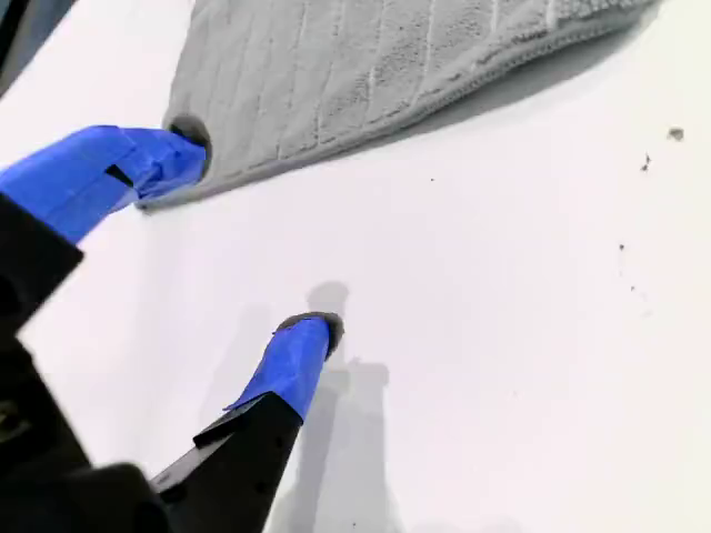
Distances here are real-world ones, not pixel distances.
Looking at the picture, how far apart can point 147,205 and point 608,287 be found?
26.1cm

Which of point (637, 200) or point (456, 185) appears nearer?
point (637, 200)

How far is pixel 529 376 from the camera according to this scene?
0.399ft

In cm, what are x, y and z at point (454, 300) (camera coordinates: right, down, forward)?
(2.7, 1.0, 14.1)

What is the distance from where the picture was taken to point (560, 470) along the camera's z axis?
11.1 cm

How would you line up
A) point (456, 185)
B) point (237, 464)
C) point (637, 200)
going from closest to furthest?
point (237, 464)
point (637, 200)
point (456, 185)

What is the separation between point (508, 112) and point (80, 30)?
1.858 ft

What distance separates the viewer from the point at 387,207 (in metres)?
0.170

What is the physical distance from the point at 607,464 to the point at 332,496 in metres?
0.076

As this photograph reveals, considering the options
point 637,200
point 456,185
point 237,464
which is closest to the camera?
point 237,464

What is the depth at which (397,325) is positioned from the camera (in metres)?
0.151

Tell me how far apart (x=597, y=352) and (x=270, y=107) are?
0.184m

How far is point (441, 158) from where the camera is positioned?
0.161m

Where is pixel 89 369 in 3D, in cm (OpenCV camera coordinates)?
(-14.3, 5.5, 26.7)

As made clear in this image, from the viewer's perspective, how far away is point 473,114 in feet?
0.516

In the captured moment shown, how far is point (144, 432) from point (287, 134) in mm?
142

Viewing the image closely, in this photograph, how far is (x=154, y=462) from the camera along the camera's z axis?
0.671ft

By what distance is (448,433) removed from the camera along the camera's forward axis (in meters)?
0.130

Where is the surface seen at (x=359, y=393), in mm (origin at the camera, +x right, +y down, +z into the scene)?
(0, 39, 152)

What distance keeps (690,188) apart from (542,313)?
0.042 metres

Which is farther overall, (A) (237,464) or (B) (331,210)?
(B) (331,210)

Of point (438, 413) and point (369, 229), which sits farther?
point (369, 229)

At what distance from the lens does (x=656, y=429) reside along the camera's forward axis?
0.102 metres
